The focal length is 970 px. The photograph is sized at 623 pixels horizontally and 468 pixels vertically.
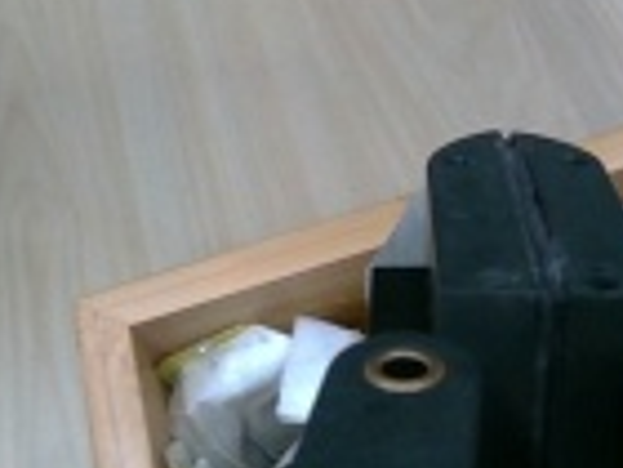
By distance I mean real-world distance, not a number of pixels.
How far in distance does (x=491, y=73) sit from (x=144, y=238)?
5.39 inches

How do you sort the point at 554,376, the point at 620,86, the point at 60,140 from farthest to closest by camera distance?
the point at 60,140 → the point at 620,86 → the point at 554,376

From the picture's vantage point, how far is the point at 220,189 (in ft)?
1.12

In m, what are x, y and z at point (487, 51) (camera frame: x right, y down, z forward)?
(0.067, -0.069, 0.356)

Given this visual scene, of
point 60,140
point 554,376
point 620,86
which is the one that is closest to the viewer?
point 554,376

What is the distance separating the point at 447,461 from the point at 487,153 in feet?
0.21

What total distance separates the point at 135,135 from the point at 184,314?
0.14 meters

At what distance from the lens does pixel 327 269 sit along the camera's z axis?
234 millimetres

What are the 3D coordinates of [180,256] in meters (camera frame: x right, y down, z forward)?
(-0.042, 0.007, 0.329)

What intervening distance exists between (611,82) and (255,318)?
17.3cm

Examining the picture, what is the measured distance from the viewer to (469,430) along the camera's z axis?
2.62 inches

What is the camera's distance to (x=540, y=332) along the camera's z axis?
0.267ft

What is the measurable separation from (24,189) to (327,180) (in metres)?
0.11

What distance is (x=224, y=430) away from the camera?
240mm

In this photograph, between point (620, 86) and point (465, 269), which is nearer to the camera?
point (465, 269)

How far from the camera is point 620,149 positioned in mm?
235

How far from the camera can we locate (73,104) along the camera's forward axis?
371 mm

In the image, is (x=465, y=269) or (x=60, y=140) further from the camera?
(x=60, y=140)

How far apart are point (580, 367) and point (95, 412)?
15.8 cm

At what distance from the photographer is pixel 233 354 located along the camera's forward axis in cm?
24.1

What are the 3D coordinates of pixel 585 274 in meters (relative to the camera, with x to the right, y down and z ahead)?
(0.024, 0.004, 0.084)

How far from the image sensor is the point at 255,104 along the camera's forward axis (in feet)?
1.18
